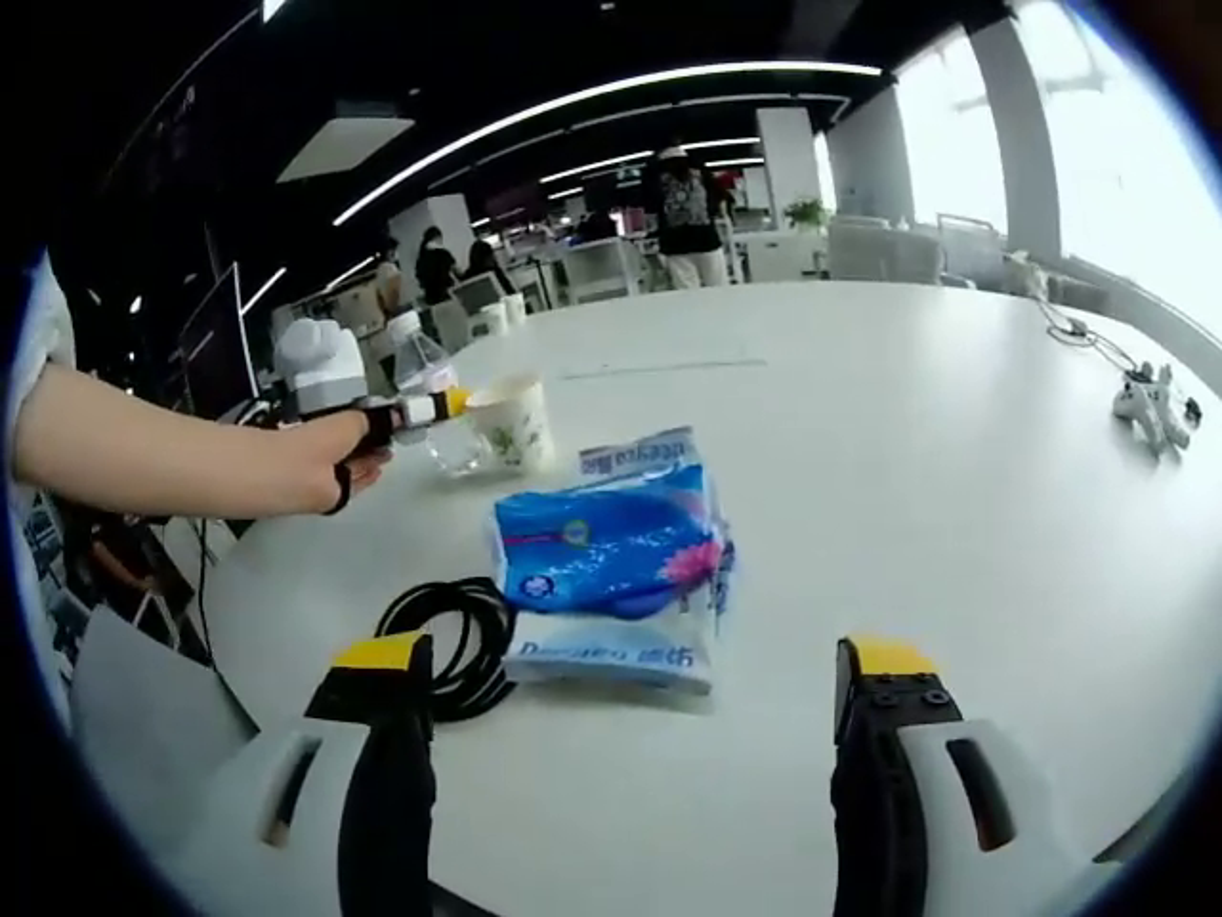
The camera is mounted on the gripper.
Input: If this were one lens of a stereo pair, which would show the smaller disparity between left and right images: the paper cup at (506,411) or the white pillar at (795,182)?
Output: the white pillar
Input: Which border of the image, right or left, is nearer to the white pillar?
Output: right
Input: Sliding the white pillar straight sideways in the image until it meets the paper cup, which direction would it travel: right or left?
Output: left
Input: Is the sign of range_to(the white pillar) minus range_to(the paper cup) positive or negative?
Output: positive
